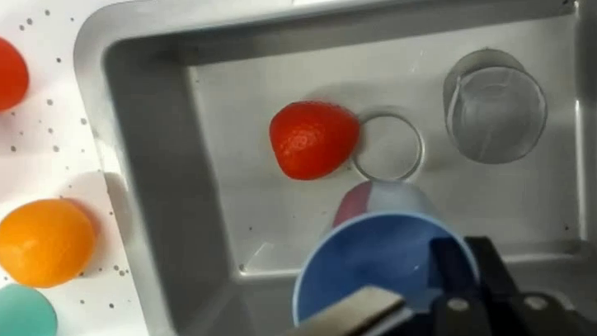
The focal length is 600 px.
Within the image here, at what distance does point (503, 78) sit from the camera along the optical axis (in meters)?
0.244

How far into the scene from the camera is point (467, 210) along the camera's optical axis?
0.326 metres

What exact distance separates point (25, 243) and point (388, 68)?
19.0cm

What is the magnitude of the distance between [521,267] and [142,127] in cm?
21.1

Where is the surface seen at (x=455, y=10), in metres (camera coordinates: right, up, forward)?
(0.078, 0.078, 0.299)

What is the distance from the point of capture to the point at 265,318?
338 mm

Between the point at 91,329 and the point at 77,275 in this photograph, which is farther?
the point at 91,329

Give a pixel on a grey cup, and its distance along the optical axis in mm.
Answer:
(495, 112), 248 mm

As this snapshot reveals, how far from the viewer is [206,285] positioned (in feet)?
1.142

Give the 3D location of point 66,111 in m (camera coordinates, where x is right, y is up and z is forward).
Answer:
(-0.106, 0.025, 0.296)

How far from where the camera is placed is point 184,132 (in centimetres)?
33.9

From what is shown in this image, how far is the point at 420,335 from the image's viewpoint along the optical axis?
0.401ft

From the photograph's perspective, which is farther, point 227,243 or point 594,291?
point 227,243

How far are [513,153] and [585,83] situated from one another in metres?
0.070

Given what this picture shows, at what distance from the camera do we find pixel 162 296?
0.312 meters

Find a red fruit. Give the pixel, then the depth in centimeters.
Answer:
[313,139], 30.3 centimeters

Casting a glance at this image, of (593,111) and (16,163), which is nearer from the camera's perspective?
(593,111)

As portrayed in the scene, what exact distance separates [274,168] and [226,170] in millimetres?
30

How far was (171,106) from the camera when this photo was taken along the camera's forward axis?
330 mm

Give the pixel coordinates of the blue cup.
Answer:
[375,261]
